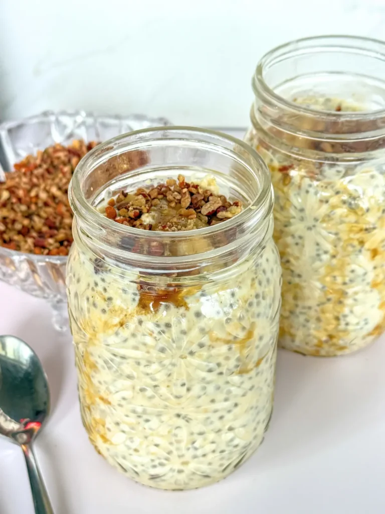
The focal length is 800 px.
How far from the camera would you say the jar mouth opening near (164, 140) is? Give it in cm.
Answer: About 35.5 cm.
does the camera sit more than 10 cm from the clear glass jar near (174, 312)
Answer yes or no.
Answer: Yes.
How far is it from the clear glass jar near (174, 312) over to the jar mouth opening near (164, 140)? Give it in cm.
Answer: About 8.7 cm.
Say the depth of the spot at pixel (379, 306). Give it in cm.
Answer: About 40.0 cm.
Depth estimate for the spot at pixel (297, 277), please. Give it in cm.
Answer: About 38.6 cm.
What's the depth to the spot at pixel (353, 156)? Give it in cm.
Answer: About 35.4 cm.
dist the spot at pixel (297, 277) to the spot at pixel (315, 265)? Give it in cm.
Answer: About 1.2 cm.
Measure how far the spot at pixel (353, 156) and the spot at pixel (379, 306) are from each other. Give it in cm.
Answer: About 8.6 cm.
